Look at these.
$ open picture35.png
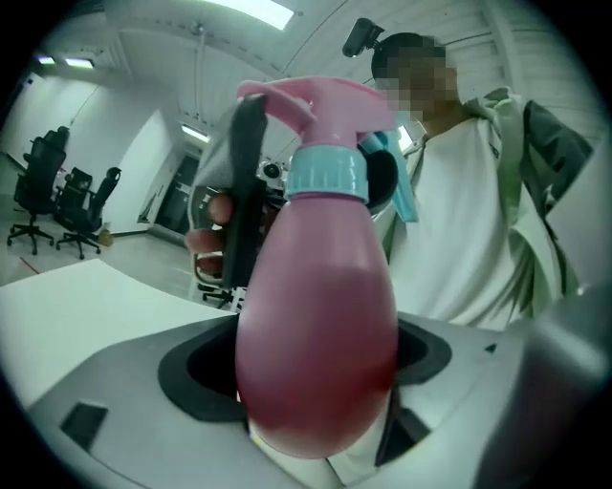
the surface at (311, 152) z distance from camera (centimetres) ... 5.9
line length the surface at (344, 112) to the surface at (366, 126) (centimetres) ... 1.4
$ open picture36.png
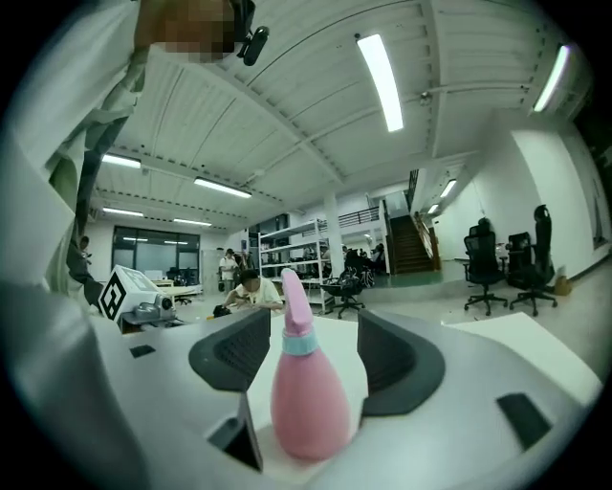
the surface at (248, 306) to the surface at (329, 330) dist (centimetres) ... 126.2
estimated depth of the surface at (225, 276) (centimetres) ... 403.7
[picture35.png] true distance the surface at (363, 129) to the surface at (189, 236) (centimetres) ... 12.4
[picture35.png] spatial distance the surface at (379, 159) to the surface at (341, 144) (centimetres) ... 4.1
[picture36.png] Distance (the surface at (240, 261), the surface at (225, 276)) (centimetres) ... 70.3
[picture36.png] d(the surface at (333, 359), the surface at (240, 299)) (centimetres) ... 151.8
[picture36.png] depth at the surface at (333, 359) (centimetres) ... 45.1
